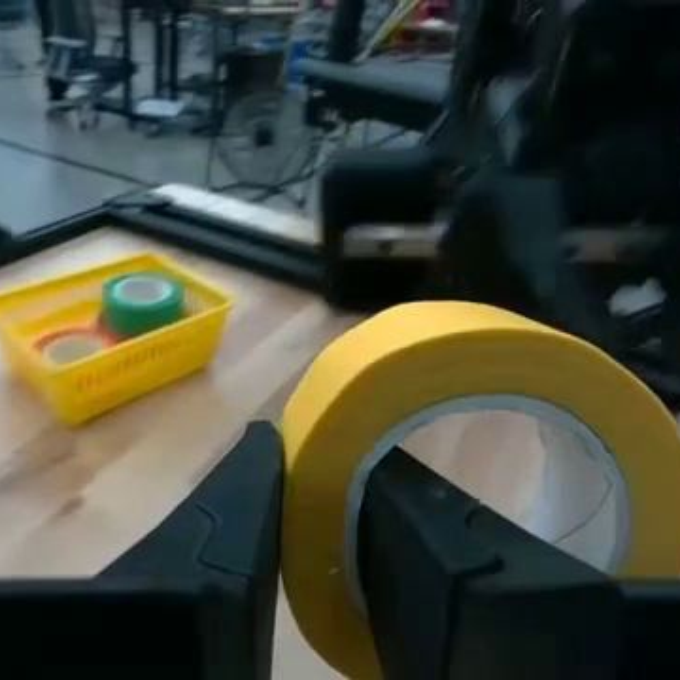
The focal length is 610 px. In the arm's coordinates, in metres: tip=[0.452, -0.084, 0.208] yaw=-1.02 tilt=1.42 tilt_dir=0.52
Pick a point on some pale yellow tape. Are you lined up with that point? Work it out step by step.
Pale yellow tape: at (435, 352)
Going straight down, the gripper lands at: (315, 452)
Gap right in the picture ≈ 0.010 m
Gap up in the picture ≈ -0.013 m (as if seen from straight overhead; perspective puts the point's pixel above the landing spot)
Picture right, in the arm's axes = (cos(yaw), sin(yaw)) = (cos(-1.02), sin(-1.02)) = (0.523, -0.852)
Picture up, in the arm's axes = (-sin(yaw), cos(yaw)) = (0.852, 0.523)
Move = gap right × picture right + gap up × picture up = 0.010 × (0.523, -0.852) + (-0.013) × (0.852, 0.523) = (-0.006, -0.015) m
Target = tip + move = (0.452, -0.084) + (-0.006, -0.015) = (0.446, -0.099) m
Length of the move = √((-0.006)² + (-0.015)²) = 0.016 m
Lined up (within 0.02 m)? 0.016 < 0.02, so yes
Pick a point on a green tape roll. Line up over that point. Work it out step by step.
Green tape roll: at (142, 295)
Going straight down, the gripper lands at: (315, 452)
Gap right in the picture ≈ -0.076 m
Gap up in the picture ≈ 0.335 m
Picture right, in the arm's axes = (cos(yaw), sin(yaw)) = (cos(-1.02), sin(-1.02)) = (0.523, -0.852)
Picture up, in the arm's axes = (-sin(yaw), cos(yaw)) = (0.852, 0.523)
Move = gap right × picture right + gap up × picture up = -0.076 × (0.523, -0.852) + 0.335 × (0.852, 0.523) = (0.246, 0.240) m
Target = tip + move = (0.452, -0.084) + (0.246, 0.240) = (0.698, 0.156) m
Length of the move = √(0.246² + 0.240²) = 0.344 m
Lined up to begin with (within 0.02 m)? 0.344 ≥ 0.02, so no
